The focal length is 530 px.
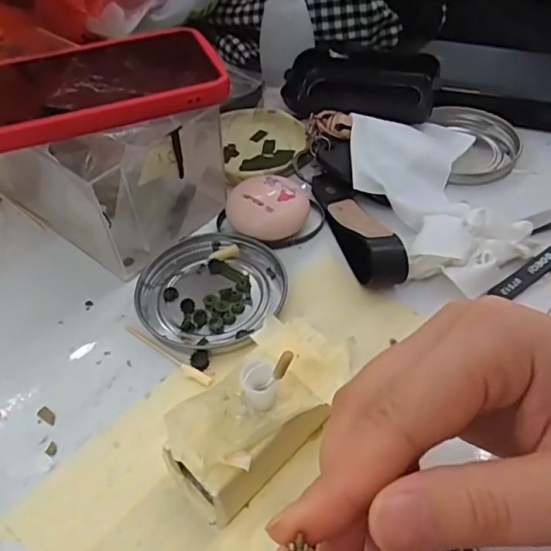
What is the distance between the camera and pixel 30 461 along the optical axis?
0.762 ft

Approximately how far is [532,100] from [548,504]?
32.3 centimetres

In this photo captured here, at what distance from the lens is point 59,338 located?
0.279 meters

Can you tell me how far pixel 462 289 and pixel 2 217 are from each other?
0.286 meters

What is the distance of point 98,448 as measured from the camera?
0.236 metres

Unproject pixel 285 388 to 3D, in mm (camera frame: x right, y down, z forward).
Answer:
(4, 45, 214)

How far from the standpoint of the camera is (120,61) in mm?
390

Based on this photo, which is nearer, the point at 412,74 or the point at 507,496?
the point at 507,496

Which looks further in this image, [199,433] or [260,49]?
[260,49]

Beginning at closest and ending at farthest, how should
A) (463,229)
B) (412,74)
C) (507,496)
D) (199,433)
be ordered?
(507,496) < (199,433) < (463,229) < (412,74)

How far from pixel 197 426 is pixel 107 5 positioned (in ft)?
0.974

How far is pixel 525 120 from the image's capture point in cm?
38.2

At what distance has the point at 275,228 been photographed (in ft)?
1.001

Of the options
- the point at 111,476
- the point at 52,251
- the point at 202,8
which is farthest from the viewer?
the point at 202,8

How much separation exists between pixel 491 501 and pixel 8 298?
0.266 m

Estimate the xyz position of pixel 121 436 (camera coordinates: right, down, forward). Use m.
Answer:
(-0.069, 0.072, 0.239)

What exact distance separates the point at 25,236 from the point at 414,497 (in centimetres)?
28.8

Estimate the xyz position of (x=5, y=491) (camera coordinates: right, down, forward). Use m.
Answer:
(-0.113, 0.091, 0.224)

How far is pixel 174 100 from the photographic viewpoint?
0.903ft

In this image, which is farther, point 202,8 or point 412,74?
point 202,8

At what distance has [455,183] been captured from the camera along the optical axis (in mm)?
345

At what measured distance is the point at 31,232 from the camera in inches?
13.16

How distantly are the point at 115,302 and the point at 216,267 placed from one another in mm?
58
